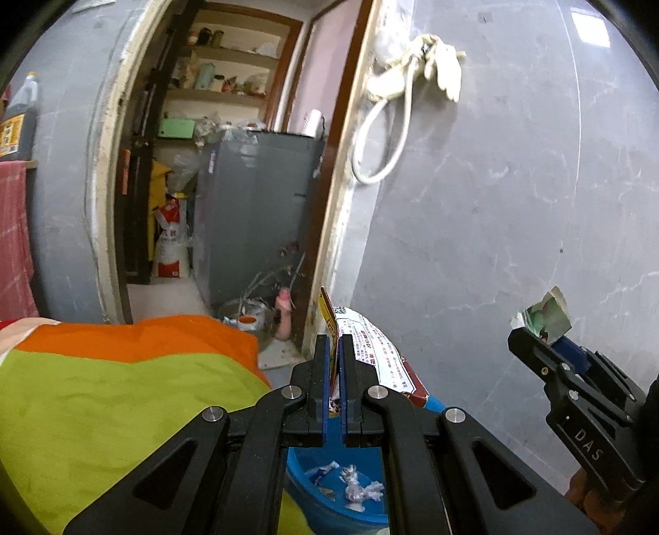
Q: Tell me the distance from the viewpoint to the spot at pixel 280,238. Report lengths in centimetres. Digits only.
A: 111.5
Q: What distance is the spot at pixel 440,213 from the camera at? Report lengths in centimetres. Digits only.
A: 61.5
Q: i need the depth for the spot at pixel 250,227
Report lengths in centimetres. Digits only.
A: 102.1
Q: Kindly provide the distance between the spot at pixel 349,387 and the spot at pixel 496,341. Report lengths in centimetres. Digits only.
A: 56.6
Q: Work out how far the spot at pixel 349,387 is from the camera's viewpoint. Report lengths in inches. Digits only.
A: 3.3
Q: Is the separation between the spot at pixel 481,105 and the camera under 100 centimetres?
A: yes
